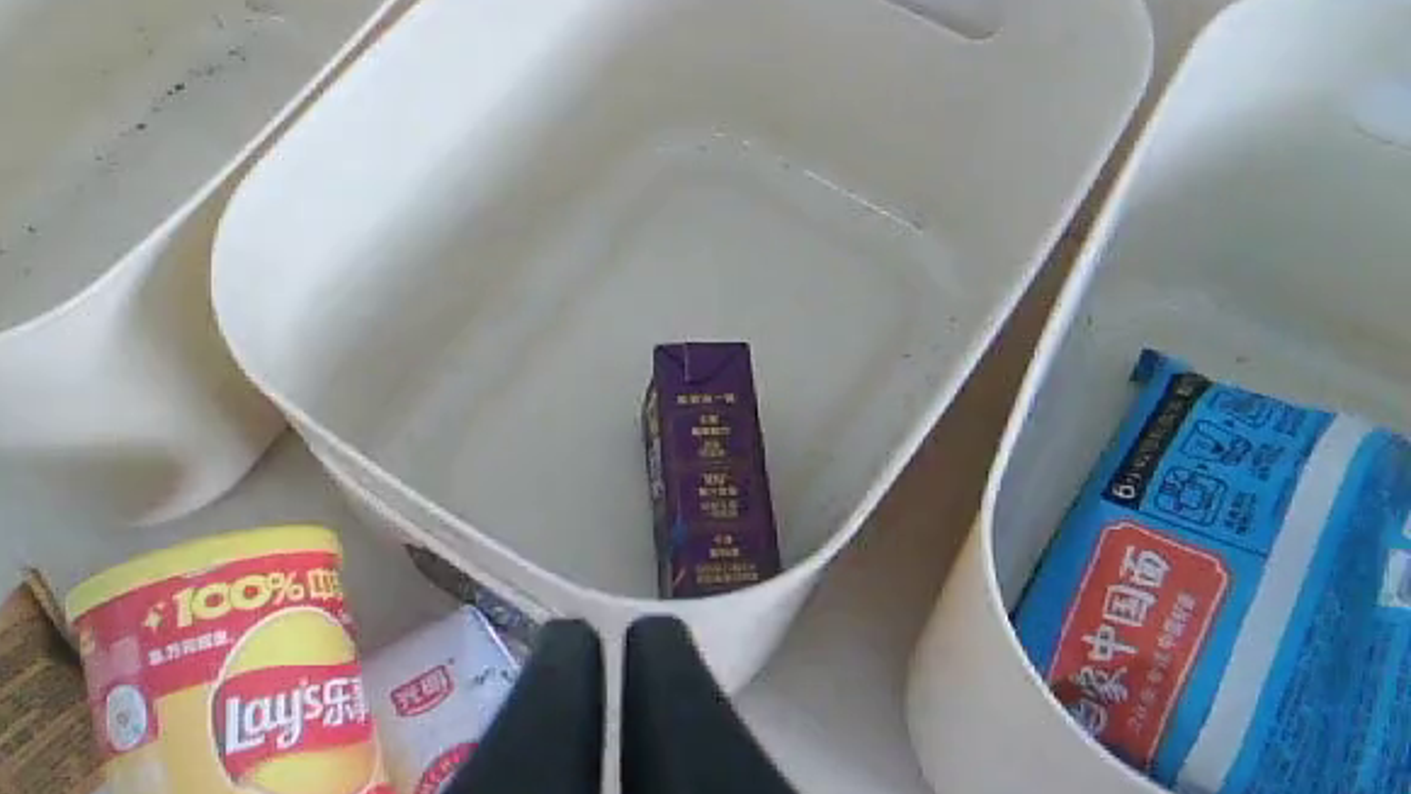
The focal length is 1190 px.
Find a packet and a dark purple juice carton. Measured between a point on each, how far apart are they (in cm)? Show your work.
Packet: pixel (1213, 613), depth ≈ 34.5 cm
Dark purple juice carton: pixel (717, 542), depth ≈ 35.8 cm
Gap in the image plane ≈ 14.2 cm
Depth gap = 35.8 − 34.5 = 1.3 cm
Distance = √(gap in the image plane² + depth gap²) = √(14.2² + 1.3²) = 14.3 cm
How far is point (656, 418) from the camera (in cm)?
38.4
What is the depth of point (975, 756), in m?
0.306
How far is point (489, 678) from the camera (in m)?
0.346
